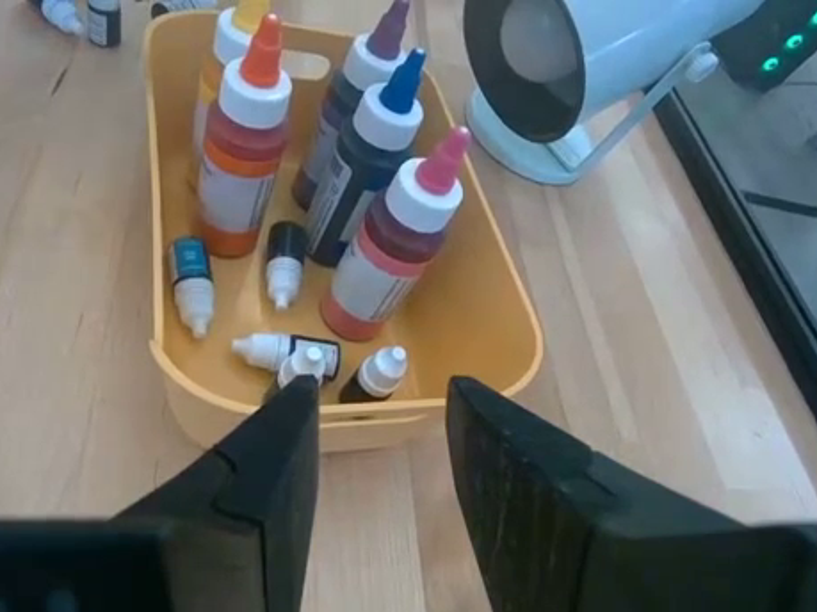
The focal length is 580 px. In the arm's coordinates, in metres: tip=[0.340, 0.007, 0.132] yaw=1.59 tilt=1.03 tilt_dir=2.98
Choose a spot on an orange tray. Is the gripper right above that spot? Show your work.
Orange tray: pixel (463, 326)
Where the gripper would land: (250, 590)
Offset right in the picture ≈ 0.080 m
Offset up in the picture ≈ 0.105 m
Picture right, in the arm's axes = (cos(yaw), sin(yaw)) = (cos(1.59), sin(1.59)) = (-0.019, 1.000)
Picture up, in the arm's axes = (-sin(yaw), cos(yaw)) = (-1.000, -0.019)
Move = offset right * picture right + offset up * picture up = 0.080 * (-0.019, 1.000) + 0.105 * (-1.000, -0.019) = (-0.107, 0.078) m
New position = tip + move = (0.340, 0.007) + (-0.107, 0.078) = (0.233, 0.085) m
Distance to move = sqrt((-0.107)^2 + 0.078^2) = 0.132 m
Lined up (within 0.02 m)? 0.132 >= 0.02, so no
